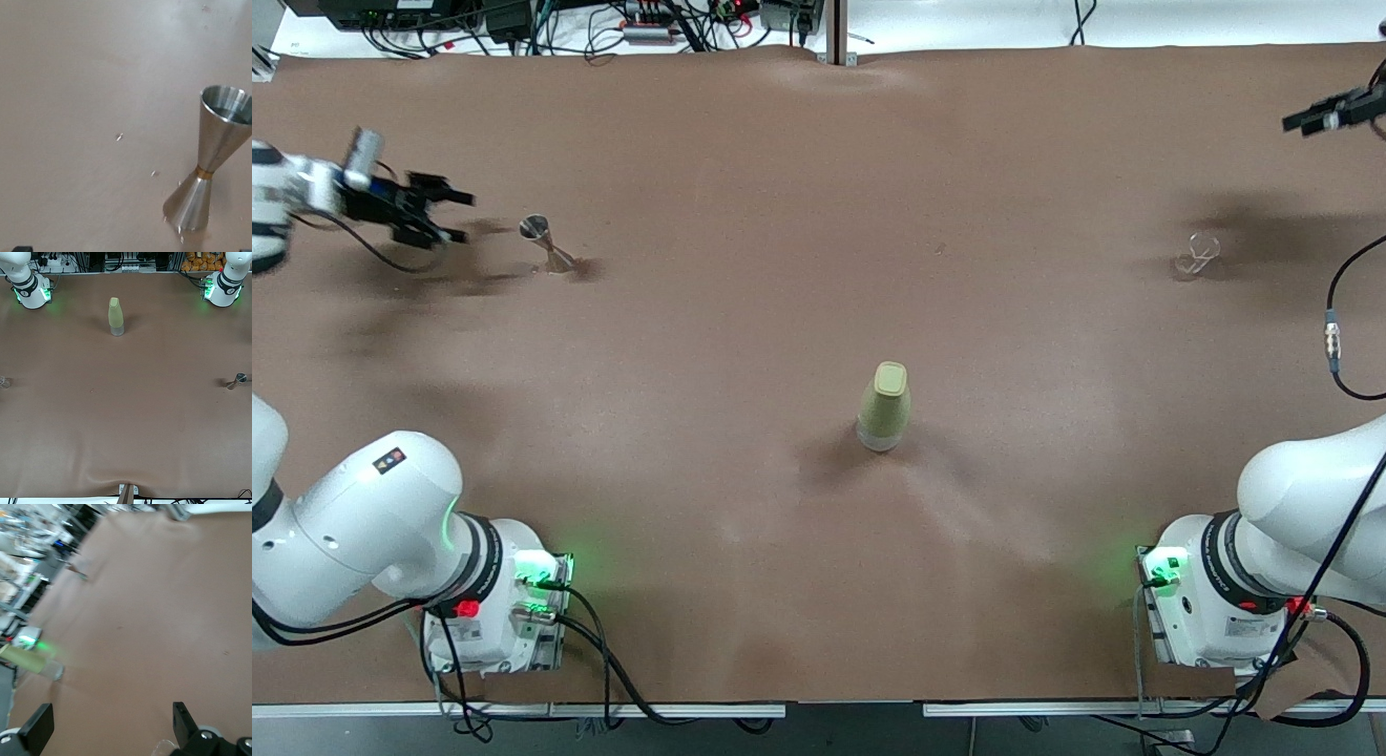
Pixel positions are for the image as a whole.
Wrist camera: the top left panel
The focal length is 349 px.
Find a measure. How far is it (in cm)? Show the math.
Position in the image: (213, 162)
Edges: (169, 221), (243, 89)
Span in pixels = √((243 − 169)² + (221 − 89)²) = 151 px
Real span ≈ 12.8 cm
Depth = focal length × real span / span in pixels = 349 × 12.8 / 151 = 29.6 cm
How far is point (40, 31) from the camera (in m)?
0.527
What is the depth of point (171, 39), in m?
0.627
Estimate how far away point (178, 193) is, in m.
0.310
